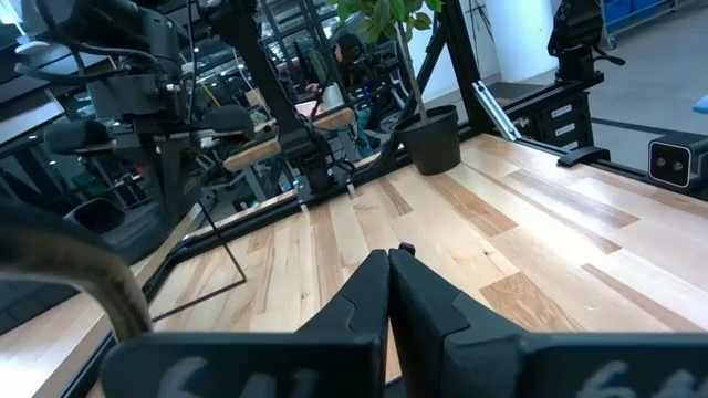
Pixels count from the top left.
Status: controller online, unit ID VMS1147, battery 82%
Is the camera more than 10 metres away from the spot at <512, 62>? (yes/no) No.
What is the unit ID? VMS1147
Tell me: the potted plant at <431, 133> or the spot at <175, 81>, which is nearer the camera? spot at <175, 81>
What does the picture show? A black gripper points over a wooden tabletop with a plant in a dark pot near its far edge, surrounded by black frames and equipment in a workspace.
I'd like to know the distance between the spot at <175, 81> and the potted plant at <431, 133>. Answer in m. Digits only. 0.416
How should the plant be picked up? Grip the pot, keeping it upright.
